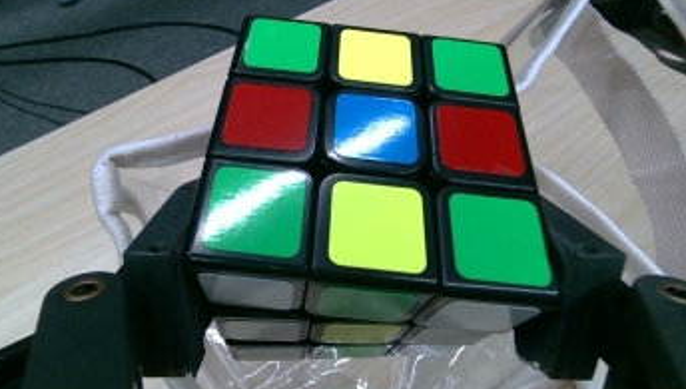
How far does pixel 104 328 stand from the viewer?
0.06m

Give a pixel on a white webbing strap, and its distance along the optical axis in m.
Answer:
(633, 146), 0.212 m

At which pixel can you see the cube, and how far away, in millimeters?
(373, 160), 76 millimeters

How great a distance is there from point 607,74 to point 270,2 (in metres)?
1.42

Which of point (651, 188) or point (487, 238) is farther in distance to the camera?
point (651, 188)

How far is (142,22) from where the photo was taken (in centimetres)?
135.0

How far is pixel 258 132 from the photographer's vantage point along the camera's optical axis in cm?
7.6

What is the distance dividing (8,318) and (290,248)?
11.88 inches

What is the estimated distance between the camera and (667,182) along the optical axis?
7.91 inches

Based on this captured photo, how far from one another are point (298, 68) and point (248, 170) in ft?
0.08

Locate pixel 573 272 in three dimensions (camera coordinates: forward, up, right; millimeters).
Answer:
(70, -12, 36)

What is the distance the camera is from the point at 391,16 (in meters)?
0.45

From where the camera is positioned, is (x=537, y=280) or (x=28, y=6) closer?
(x=537, y=280)

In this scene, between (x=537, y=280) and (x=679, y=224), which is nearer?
(x=537, y=280)

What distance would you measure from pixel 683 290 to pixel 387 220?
43 millimetres

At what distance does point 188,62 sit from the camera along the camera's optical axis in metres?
1.29

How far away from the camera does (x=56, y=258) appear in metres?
0.29

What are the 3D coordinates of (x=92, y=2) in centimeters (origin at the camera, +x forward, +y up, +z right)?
(138.1, 64.6, -84.4)

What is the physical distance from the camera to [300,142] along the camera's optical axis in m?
0.08
